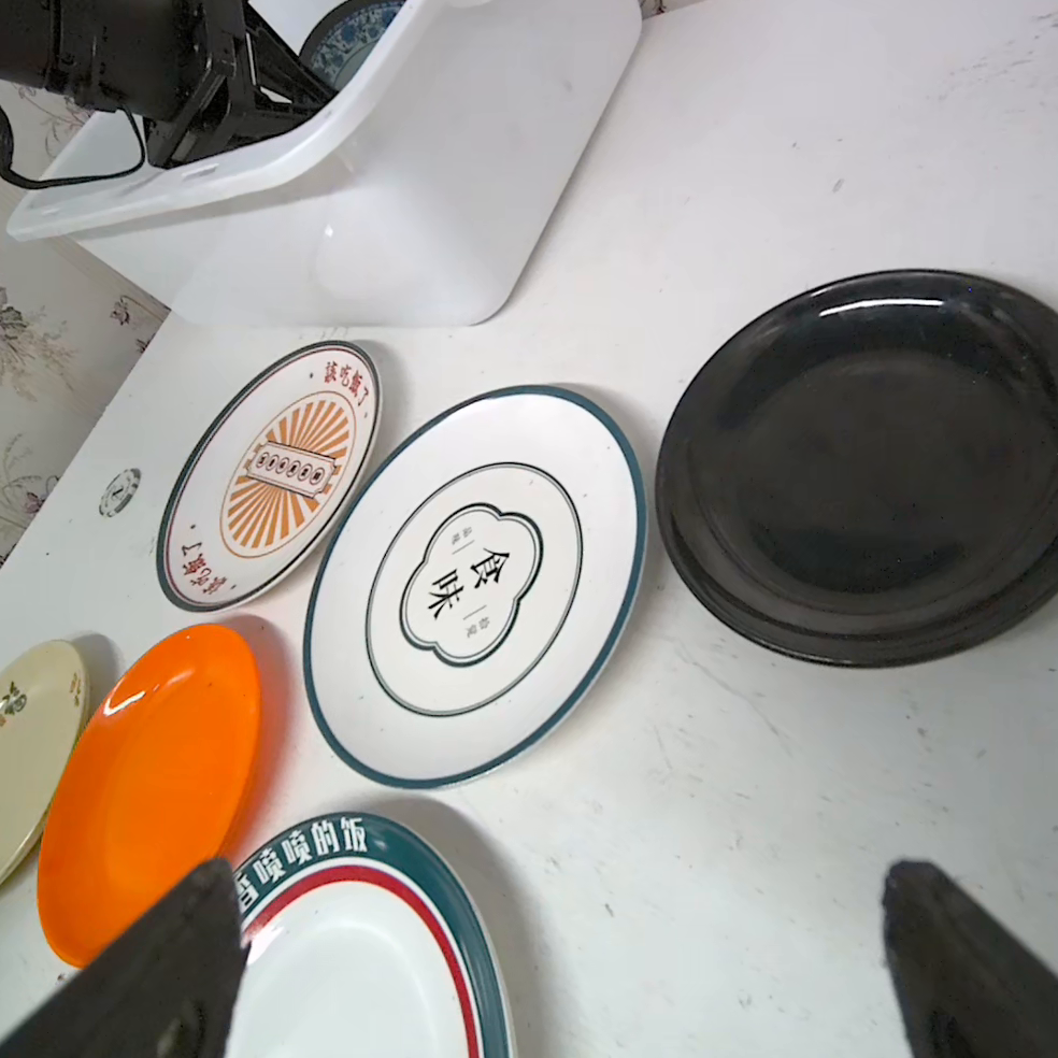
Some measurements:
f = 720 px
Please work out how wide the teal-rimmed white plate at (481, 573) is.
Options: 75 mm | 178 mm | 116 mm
178 mm
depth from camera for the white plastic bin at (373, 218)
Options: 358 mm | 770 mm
358 mm
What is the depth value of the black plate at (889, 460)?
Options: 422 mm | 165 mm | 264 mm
264 mm
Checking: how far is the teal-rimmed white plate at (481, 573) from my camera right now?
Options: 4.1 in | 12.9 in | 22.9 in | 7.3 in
12.9 in
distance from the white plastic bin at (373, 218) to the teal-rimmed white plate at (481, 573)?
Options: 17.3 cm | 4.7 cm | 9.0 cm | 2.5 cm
17.3 cm
